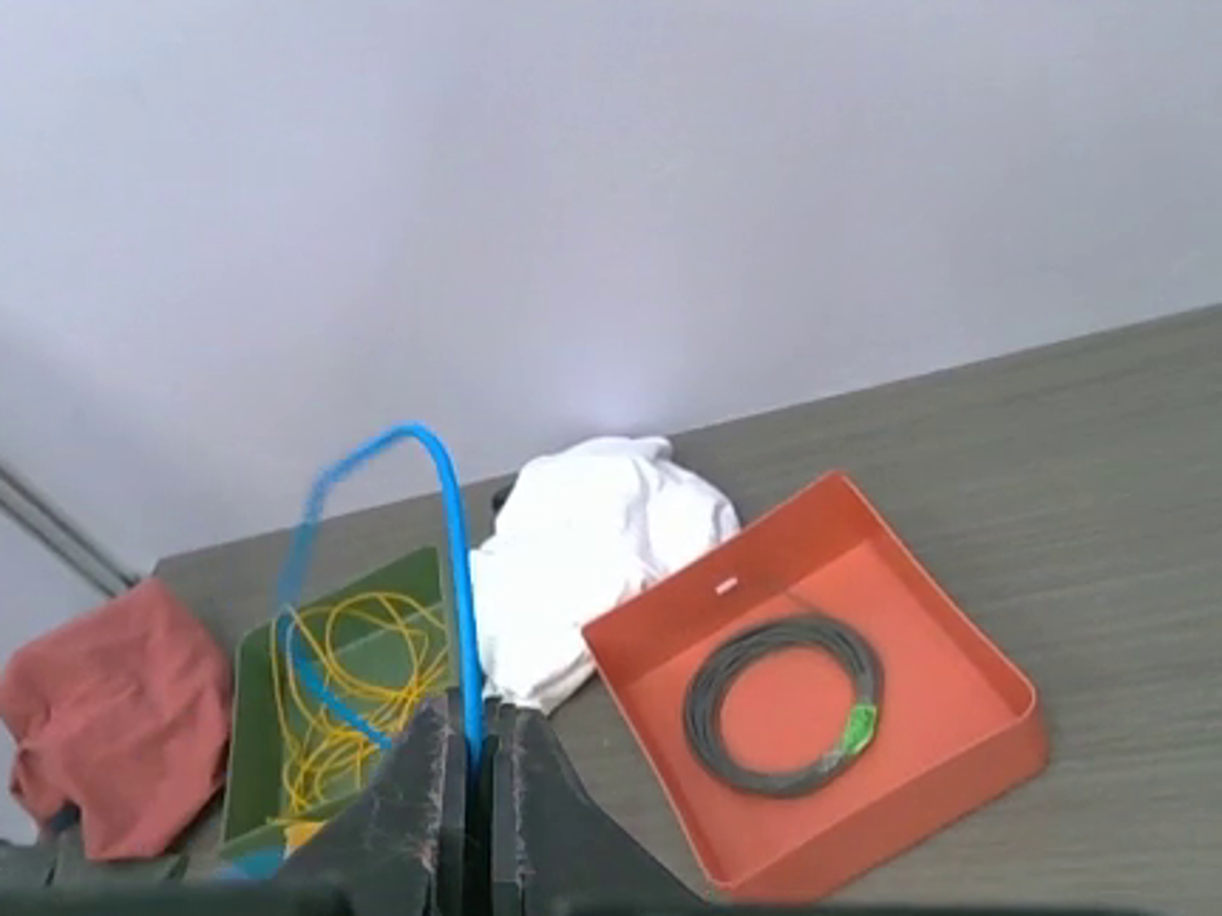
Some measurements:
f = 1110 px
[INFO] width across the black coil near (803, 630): 11.4 centimetres
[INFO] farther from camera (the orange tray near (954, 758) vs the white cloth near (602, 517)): The white cloth
